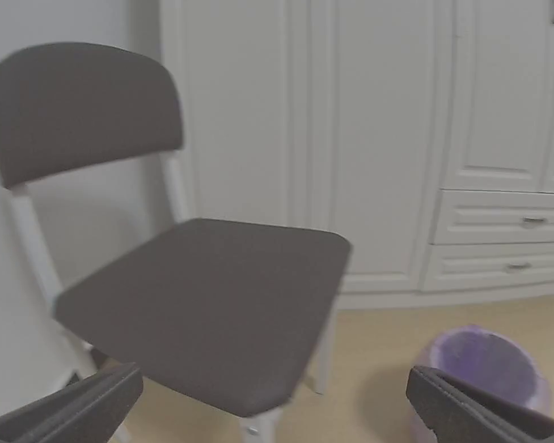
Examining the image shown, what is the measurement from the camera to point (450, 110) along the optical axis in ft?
2.38

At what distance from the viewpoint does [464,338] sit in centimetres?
54.4

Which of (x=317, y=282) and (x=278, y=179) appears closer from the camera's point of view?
(x=317, y=282)

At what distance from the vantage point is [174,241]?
534mm

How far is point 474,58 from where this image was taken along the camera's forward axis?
66.3 cm

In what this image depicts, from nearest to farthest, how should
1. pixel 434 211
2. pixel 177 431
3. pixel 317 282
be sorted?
1. pixel 317 282
2. pixel 177 431
3. pixel 434 211

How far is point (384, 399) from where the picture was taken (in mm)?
655

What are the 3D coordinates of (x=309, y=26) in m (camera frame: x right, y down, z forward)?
(0.084, -0.500, 0.669)

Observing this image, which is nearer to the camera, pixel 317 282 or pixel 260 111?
pixel 317 282

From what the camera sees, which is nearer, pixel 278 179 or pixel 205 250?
pixel 205 250

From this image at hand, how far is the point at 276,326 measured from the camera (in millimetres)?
318

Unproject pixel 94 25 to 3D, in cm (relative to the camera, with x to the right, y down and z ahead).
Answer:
(-53.9, -58.6, 68.2)

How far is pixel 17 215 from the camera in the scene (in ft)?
1.07

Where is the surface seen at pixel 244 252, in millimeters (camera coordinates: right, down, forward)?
(-54, 51, 486)

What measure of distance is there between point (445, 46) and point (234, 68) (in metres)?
0.58

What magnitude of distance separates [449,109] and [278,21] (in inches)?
20.60

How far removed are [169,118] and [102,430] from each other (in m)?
0.60

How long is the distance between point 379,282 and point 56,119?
3.157 ft

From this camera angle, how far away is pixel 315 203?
33.59 inches

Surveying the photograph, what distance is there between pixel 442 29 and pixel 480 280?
2.761 ft

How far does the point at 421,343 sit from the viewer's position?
831mm

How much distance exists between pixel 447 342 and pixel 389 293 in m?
0.44

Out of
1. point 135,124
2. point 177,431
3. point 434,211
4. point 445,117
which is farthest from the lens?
point 434,211
